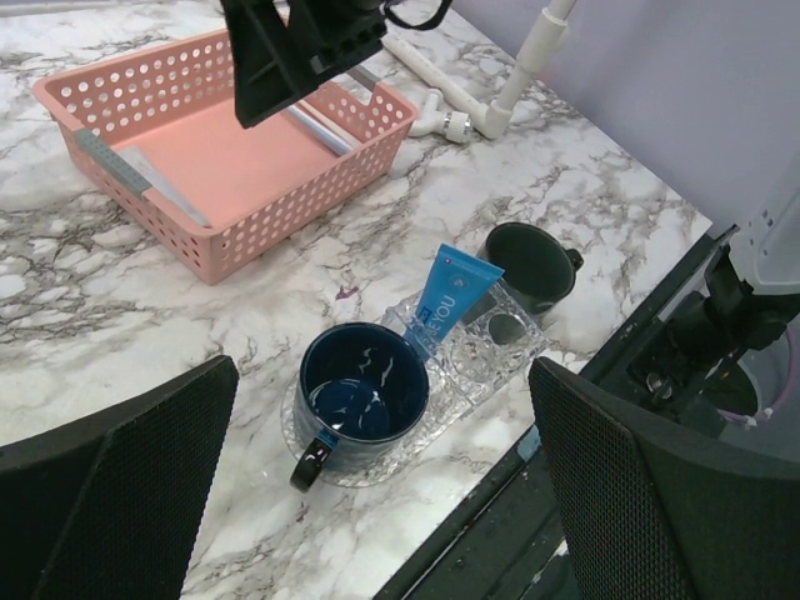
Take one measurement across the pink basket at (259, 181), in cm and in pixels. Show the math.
Actual span ≈ 21.8 cm
Edges: (184, 41), (302, 225)
Span in the image = √((302 − 184)² + (225 − 41)²) = 219 px
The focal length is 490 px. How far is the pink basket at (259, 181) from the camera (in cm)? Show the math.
Depth = focal length × actual span ÷ span in the image = 490 × 21.8 ÷ 219 = 48.8 cm
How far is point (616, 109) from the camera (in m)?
0.805
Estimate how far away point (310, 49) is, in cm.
28.3
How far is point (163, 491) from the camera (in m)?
0.104
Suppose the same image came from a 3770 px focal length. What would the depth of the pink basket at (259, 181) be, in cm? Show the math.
Depth = focal length × actual span ÷ span in the image = 3770 × 21.8 ÷ 219 = 375.3 cm
